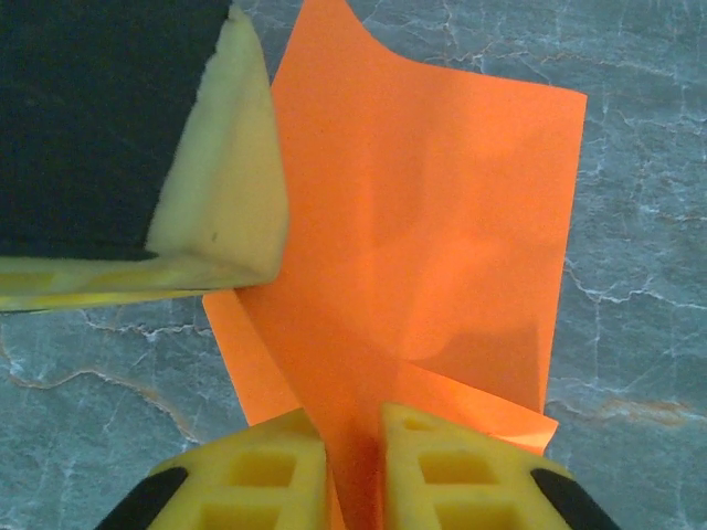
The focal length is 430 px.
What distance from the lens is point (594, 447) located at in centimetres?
10.6

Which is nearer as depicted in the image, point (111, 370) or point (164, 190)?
point (164, 190)

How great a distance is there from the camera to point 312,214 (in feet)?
0.425

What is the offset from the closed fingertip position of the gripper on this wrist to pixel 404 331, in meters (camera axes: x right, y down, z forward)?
(0.012, -0.016, 0.022)

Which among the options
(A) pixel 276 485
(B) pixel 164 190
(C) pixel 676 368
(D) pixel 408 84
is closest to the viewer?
(B) pixel 164 190

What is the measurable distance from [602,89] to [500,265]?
0.073 m

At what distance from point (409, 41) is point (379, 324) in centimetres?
10.1

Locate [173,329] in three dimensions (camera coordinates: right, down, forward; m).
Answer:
(-0.053, 0.019, 0.123)

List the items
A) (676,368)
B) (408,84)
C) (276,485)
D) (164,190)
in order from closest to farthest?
(164,190), (276,485), (676,368), (408,84)

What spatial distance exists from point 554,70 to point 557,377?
3.95 inches

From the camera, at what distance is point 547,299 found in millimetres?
117

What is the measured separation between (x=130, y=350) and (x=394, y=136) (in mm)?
101

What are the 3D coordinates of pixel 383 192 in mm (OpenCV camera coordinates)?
(8, -21, 129)

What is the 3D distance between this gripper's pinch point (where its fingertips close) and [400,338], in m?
0.028

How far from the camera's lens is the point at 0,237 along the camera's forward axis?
3.2cm

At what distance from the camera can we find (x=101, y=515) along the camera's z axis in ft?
0.356

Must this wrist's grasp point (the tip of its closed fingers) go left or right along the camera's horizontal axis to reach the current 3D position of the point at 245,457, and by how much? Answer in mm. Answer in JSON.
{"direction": "left", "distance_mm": 19}

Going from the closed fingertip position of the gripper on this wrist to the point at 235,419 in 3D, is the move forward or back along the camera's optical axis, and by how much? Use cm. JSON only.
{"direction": "forward", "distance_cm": 2.1}

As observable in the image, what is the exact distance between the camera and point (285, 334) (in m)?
0.118

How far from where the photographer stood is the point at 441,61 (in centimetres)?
14.8

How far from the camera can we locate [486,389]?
110 mm

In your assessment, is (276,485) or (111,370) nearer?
(276,485)

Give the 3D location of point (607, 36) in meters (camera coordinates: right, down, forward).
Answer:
(0.085, -0.077, 0.147)

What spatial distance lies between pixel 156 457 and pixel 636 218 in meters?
0.149

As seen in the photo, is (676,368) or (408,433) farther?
(676,368)

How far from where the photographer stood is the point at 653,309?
116 millimetres

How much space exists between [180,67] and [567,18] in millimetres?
154
